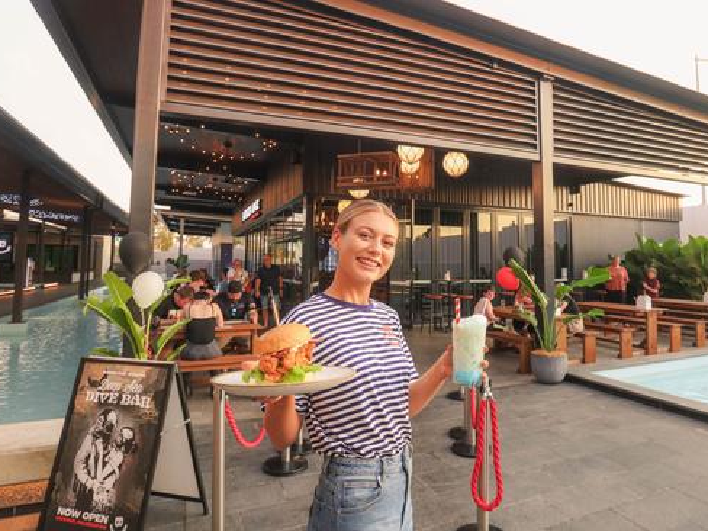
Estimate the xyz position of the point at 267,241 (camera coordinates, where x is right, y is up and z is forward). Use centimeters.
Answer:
(-291, 82, 1362)

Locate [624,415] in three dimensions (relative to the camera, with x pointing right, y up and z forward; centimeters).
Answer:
(274, -152, 372)

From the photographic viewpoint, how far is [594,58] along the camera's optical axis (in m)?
5.14

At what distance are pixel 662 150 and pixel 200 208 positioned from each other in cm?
2009

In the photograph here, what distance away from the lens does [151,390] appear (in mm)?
2159

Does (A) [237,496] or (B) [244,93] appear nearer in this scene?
(A) [237,496]

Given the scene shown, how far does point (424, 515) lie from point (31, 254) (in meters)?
27.3

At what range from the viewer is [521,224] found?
1098 cm

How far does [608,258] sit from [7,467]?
1428cm

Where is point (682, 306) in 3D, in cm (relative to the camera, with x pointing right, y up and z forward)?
(745, -94, 822)

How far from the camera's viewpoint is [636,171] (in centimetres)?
577

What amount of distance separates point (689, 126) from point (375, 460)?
8.40 meters

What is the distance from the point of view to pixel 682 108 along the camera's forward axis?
6.10 metres

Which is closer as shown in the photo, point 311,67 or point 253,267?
point 311,67

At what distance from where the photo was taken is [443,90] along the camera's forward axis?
4.57 meters

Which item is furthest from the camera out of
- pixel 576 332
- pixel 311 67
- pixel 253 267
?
pixel 253 267

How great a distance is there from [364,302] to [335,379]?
0.35 meters

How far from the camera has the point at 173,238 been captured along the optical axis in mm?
57032

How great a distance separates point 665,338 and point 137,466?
9703mm

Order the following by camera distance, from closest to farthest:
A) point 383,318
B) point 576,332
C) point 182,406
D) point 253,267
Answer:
point 383,318
point 182,406
point 576,332
point 253,267

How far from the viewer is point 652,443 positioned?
308 centimetres

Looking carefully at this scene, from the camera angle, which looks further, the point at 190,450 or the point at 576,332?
the point at 576,332

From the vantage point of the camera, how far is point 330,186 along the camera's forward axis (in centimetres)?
910
